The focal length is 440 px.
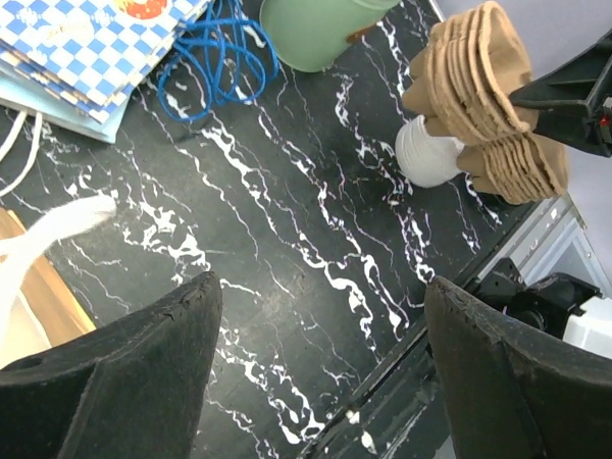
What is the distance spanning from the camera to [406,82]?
1.937 feet

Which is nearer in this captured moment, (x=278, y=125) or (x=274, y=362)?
(x=274, y=362)

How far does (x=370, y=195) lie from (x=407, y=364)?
212 mm

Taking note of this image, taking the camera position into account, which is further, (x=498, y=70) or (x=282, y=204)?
(x=282, y=204)

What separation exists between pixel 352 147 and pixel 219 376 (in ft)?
0.984

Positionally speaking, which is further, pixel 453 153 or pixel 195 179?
pixel 453 153

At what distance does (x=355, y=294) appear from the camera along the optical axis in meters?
0.513

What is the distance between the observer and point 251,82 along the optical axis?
490 millimetres

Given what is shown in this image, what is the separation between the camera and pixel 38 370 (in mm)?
70

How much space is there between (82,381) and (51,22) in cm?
36.0

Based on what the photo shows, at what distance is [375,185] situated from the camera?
54.6 cm

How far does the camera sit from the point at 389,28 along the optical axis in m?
0.590

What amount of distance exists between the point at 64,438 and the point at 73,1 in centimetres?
37.9

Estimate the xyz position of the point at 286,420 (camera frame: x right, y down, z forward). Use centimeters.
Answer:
(-2.0, 19.8, 45.7)

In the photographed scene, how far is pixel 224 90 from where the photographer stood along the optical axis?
476 mm

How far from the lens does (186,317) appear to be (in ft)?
0.370

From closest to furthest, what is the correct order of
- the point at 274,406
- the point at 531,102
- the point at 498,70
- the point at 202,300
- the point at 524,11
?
1. the point at 202,300
2. the point at 531,102
3. the point at 498,70
4. the point at 274,406
5. the point at 524,11

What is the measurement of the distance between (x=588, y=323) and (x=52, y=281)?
19.45 inches

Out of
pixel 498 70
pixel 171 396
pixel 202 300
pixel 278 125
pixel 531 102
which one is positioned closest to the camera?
pixel 171 396

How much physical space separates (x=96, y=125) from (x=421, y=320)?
41.9 cm

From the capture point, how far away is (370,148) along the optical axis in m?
0.550

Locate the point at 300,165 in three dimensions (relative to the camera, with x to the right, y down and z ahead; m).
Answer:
(-0.006, -0.072, 0.503)

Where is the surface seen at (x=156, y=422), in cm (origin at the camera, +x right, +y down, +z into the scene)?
(-3.1, 4.1, 9.4)
